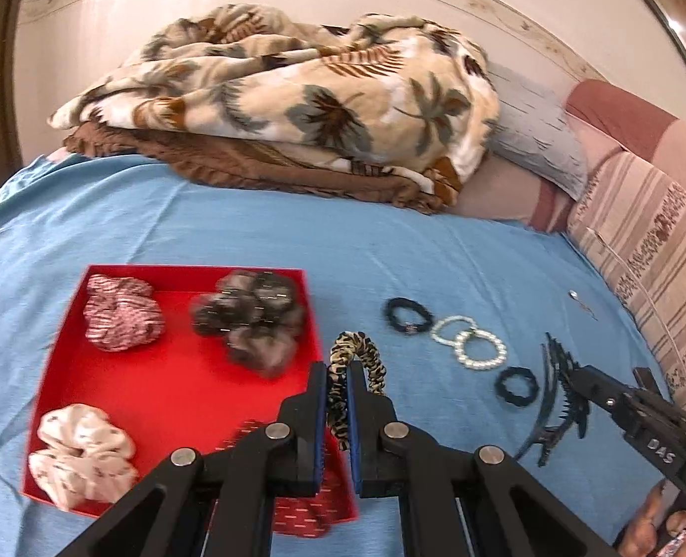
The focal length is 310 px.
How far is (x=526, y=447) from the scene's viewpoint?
0.752 feet

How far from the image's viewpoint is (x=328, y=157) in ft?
1.58

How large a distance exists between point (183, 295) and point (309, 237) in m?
0.19

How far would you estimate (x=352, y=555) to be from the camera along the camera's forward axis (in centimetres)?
14.6

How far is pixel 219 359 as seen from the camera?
0.24 metres

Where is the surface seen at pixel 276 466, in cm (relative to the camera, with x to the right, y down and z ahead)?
(-1.7, 4.7, 6.5)

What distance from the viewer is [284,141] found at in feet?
1.46

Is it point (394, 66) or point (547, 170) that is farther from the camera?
point (547, 170)

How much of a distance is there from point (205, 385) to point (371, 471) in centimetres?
20.2

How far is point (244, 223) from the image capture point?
40.9 cm

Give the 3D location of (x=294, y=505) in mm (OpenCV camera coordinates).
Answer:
(-27, 126, 135)

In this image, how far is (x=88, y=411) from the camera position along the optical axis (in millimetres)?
148

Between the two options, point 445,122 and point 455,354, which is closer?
point 455,354

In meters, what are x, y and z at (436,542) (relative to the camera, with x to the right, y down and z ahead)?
(0.018, 0.048, 0.039)

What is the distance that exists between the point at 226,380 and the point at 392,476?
20.4 centimetres

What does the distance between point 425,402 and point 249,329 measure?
17.3cm

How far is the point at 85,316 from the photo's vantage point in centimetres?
19.7

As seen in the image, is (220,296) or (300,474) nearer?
(300,474)

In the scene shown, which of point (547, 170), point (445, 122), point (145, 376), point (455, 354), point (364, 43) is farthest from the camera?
point (547, 170)

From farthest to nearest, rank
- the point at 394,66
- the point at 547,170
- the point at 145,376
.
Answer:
the point at 547,170 → the point at 394,66 → the point at 145,376

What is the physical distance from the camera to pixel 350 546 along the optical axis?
15.1 cm

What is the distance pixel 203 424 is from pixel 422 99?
21.21 inches

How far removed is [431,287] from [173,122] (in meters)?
0.47
